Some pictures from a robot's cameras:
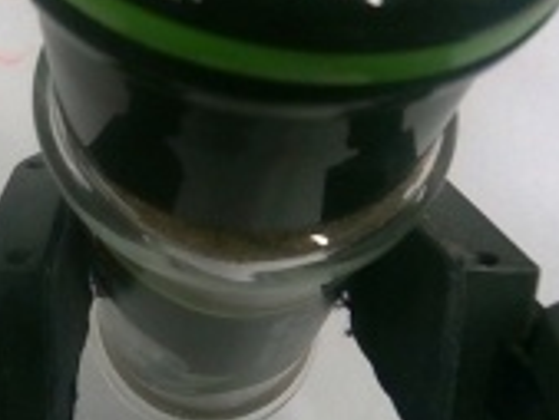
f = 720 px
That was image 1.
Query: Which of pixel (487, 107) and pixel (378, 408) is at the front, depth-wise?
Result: Pixel (378, 408).
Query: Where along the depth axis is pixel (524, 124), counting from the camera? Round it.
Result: 21 centimetres.
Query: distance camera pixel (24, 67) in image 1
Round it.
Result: 19 centimetres.
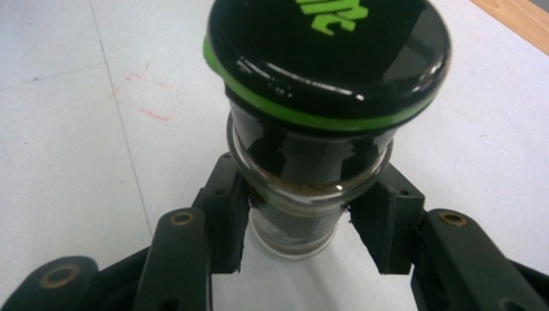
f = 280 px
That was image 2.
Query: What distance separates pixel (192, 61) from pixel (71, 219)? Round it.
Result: 12 centimetres.
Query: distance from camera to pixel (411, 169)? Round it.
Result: 16 centimetres.
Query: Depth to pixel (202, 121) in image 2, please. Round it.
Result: 17 centimetres.
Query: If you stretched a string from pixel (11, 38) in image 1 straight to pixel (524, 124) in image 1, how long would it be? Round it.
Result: 14 centimetres.
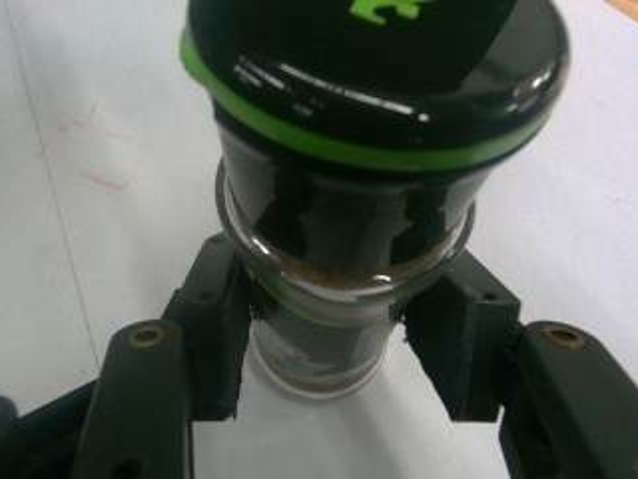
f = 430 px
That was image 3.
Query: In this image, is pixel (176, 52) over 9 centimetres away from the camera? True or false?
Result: True.
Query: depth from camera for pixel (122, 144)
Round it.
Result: 17 centimetres.
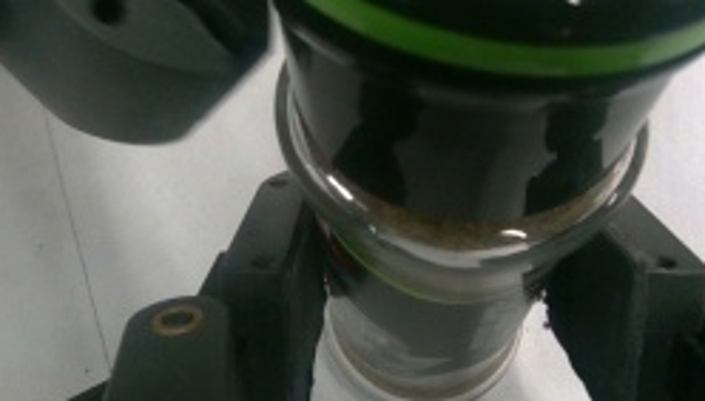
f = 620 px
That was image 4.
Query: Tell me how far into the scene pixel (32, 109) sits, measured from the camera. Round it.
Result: 17 centimetres.
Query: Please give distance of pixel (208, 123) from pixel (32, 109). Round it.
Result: 5 centimetres.
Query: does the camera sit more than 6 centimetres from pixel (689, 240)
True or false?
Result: True.
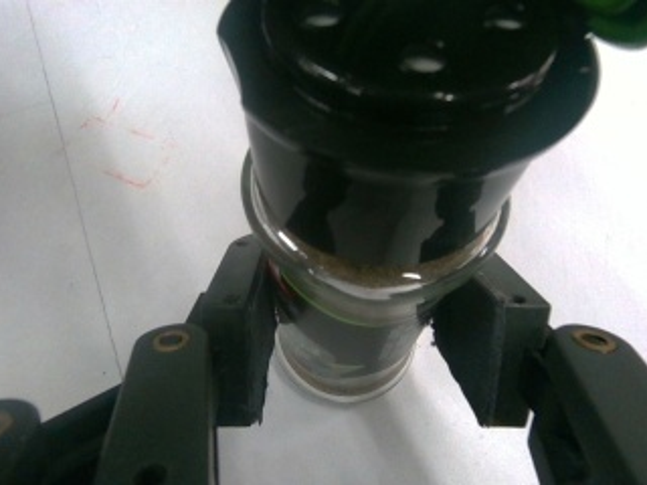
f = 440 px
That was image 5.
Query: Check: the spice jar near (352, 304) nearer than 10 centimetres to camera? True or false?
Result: True.
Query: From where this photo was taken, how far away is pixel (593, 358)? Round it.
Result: 6 centimetres.
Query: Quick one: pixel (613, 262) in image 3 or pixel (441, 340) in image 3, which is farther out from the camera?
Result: Pixel (613, 262) in image 3.
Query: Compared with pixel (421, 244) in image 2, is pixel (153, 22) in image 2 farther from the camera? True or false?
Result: True.
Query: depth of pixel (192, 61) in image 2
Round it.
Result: 19 centimetres.
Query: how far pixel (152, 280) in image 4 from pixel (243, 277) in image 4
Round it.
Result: 8 centimetres.
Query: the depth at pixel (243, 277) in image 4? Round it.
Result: 7 centimetres.
